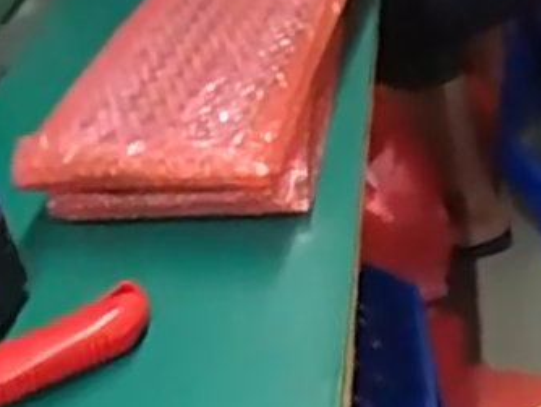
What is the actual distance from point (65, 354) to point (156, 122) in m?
0.167

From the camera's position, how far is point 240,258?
2.076 ft

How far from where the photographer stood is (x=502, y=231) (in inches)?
67.65

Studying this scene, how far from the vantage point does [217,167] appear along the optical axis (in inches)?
24.21

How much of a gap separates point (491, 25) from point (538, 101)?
0.266 metres

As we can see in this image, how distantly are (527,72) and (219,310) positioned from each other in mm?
1253

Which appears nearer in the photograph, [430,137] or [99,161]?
[99,161]

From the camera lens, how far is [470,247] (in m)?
1.705

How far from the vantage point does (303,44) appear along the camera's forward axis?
73.2 cm

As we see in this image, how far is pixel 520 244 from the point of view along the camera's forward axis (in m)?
1.707

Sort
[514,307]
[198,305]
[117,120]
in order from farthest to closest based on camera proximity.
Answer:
[514,307] > [117,120] > [198,305]

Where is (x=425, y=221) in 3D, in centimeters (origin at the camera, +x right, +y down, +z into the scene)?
(25.1, 2.9, 167.3)

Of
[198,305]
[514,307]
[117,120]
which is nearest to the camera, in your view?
[198,305]

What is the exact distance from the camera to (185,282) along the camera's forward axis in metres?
0.619

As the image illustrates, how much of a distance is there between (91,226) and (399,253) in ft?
3.430

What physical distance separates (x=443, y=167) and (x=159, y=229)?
1.085 metres

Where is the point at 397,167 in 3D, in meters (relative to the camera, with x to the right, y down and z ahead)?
(0.202, -0.056, 1.635)

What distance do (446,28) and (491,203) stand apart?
348 millimetres

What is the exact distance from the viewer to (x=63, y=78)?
3.000 ft

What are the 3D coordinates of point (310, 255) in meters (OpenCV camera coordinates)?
(0.024, 0.031, 0.620)

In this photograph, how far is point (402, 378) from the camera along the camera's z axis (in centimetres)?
95.7

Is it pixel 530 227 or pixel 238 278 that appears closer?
pixel 238 278

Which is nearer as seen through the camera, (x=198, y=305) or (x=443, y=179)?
(x=198, y=305)
